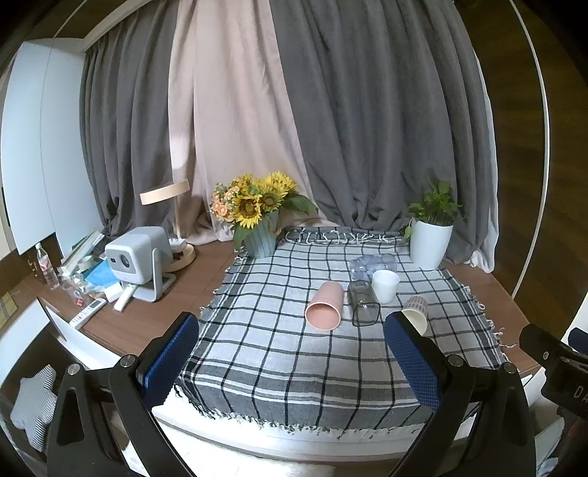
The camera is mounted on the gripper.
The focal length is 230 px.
Q1. Is the claim 'the striped paper cup at (416,312) is nearer the camera than the white potted plant at (431,231)' false? Format: JSON
A1. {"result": "no"}

Q2. Moving the center of a region of interest from the striped paper cup at (416,312) over to the sunflower vase at (258,216), is the horizontal move to the left or right? Format: JSON
A2. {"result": "left"}

Q3. Someone behind the camera is looking at the sunflower vase at (258,216). Which way should they turn their head to see the grey projector at (138,259), right or left? Format: JSON
A3. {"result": "left"}

Q4. Coming at the grey projector at (138,259) from the side opposite the pink cup at (324,306): is that the left or right in the camera image? Format: JSON
A4. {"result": "left"}

Q5. Treating the picture as a map oriented with south at the top, which is further south: the striped paper cup at (416,312) or the sunflower vase at (258,216)? Format: JSON
A5. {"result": "the sunflower vase"}

